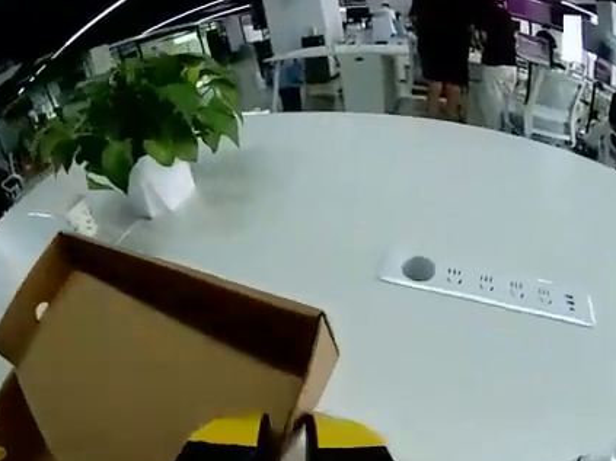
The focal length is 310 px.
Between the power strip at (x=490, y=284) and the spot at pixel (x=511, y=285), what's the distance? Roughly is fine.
0.03 m
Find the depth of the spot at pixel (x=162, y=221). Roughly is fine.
0.52 m
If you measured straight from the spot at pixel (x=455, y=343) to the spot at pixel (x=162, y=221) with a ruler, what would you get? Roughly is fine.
0.50 m
